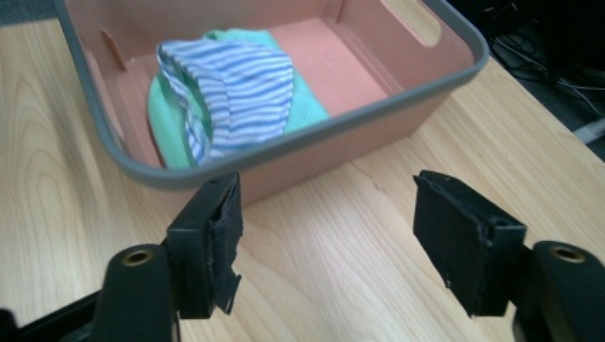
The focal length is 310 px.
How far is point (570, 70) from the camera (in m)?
1.288
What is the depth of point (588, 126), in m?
1.338
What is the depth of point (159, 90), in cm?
25.9
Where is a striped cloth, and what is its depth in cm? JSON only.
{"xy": [240, 70], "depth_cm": 25.9}
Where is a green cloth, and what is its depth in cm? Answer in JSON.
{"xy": [307, 110], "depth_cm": 25.3}
